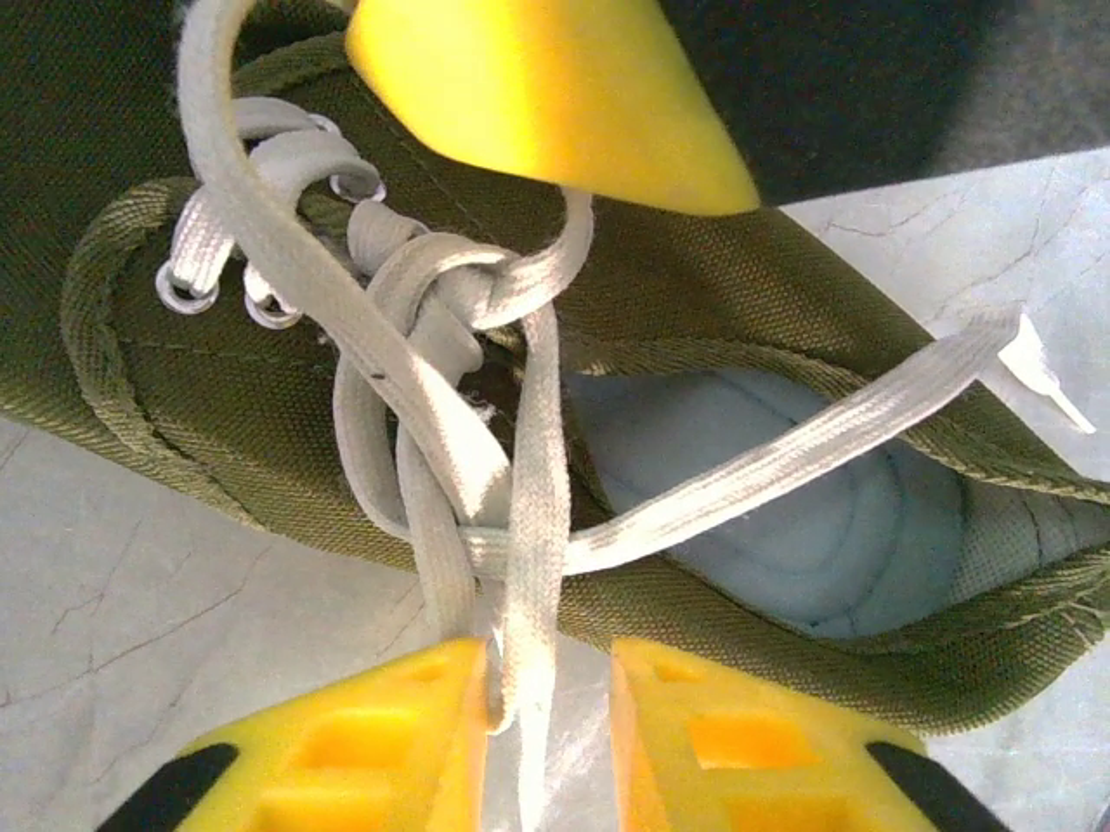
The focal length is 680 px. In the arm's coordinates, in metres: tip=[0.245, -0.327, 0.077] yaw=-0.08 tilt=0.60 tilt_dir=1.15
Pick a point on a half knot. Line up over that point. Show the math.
Half knot: at (455, 286)
Spot straight below the gripper: (550, 675)
Gap right in the picture: about -0.014 m
Gap up in the picture: about 0.052 m
Picture right, in the arm's axes = (cos(yaw), sin(yaw)) = (cos(-0.08), sin(-0.08)) = (0.997, -0.080)
Picture up, in the arm's axes = (-sin(yaw), cos(yaw)) = (0.080, 0.997)
Move = gap right * picture right + gap up * picture up = -0.014 * (0.997, -0.080) + 0.052 * (0.080, 0.997) = (-0.010, 0.053) m
New position = tip + move = (0.245, -0.327) + (-0.010, 0.053) = (0.235, -0.274) m
Length of the move = sqrt((-0.010)^2 + 0.053^2) = 0.054 m
Lined up before moving (within 0.02 m)? 0.054 >= 0.02, so no
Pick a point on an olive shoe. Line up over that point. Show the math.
Olive shoe: at (174, 382)
Spot straight below the gripper: (550, 675)
Gap right in the picture: about -0.051 m
Gap up in the picture: about 0.041 m
Picture right, in the arm's axes = (cos(yaw), sin(yaw)) = (cos(-0.08), sin(-0.08)) = (0.997, -0.080)
Picture up, in the arm's axes = (-sin(yaw), cos(yaw)) = (0.080, 0.997)
Move = gap right * picture right + gap up * picture up = -0.051 * (0.997, -0.080) + 0.041 * (0.080, 0.997) = (-0.048, 0.045) m
New position = tip + move = (0.245, -0.327) + (-0.048, 0.045) = (0.197, -0.282) m
Length of the move = sqrt((-0.048)^2 + 0.045^2) = 0.066 m
Lined up before moving (within 0.02 m)? 0.066 >= 0.02, so no
